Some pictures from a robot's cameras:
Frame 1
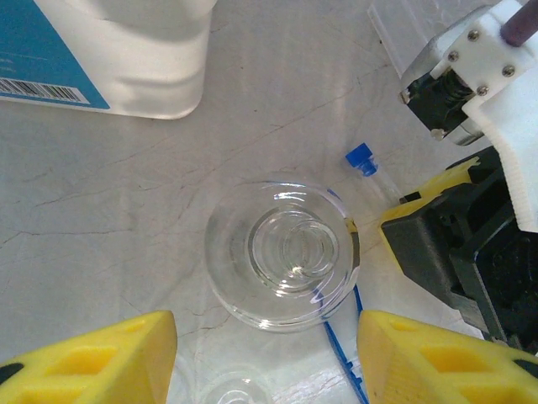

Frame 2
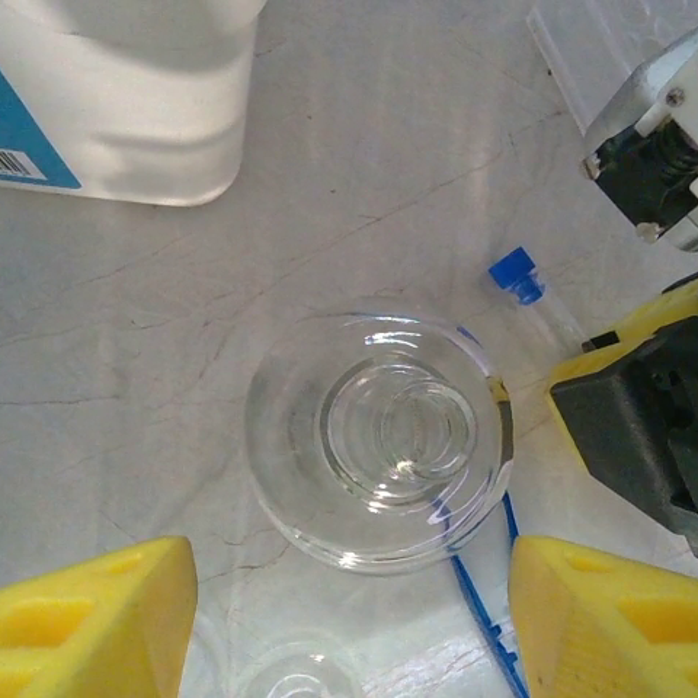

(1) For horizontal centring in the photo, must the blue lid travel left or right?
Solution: left
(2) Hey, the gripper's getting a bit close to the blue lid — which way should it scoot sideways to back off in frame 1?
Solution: left
